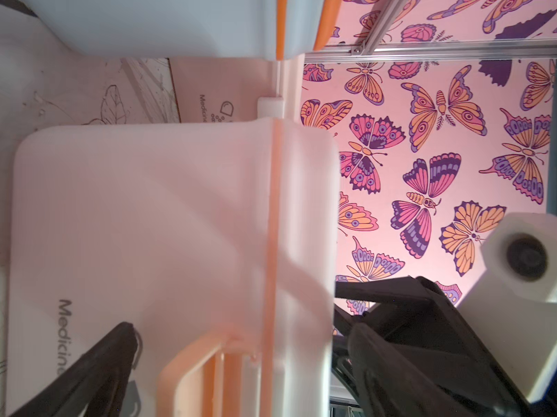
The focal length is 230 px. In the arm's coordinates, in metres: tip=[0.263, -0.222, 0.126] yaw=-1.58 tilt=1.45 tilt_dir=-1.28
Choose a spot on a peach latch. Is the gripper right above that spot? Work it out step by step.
Peach latch: pixel (196, 365)
Where the gripper would land: (101, 324)
Error right in the picture ≈ -0.022 m, ignoring height (the point only appears right of the landing spot because of the viewpoint)
Error up in the picture ≈ 0.007 m, ignoring height (the point only appears below the landing spot because of the viewpoint)
Picture right, in the arm's axes = (cos(yaw), sin(yaw)) = (cos(-1.58), sin(-1.58)) = (-0.009, -1.000)
Picture up, in the arm's axes = (-sin(yaw), cos(yaw)) = (1.000, -0.009)
Move = error right × picture right + error up × picture up = -0.022 × (-0.009, -1.000) + 0.007 × (1.000, -0.009) = (0.007, 0.022) m
New position = tip + move = (0.263, -0.222) + (0.007, 0.022) = (0.270, -0.200) m
Distance to move = √(0.007² + 0.022²) = 0.023 m
Lined up (within 0.02 m)? 0.023 ≥ 0.02, so no
